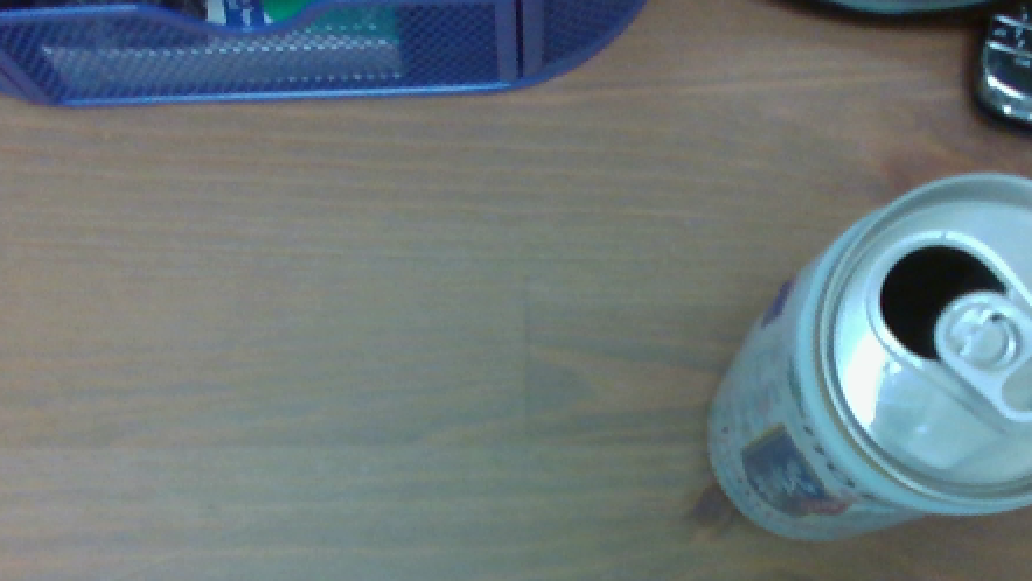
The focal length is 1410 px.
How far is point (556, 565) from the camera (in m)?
0.378
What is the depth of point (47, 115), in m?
0.384
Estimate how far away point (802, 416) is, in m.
0.244
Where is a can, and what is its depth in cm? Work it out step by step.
Pixel: (951, 365)
Edges: (901, 200), (952, 513)
Apparent span = sqrt((952 - 901)^2 + (513 - 200)^2) = 317 px
Physical span ≈ 5.2 cm
Depth = focal length * physical span / apparent span = 1410 * 5.2 / 317 = 23.1 cm
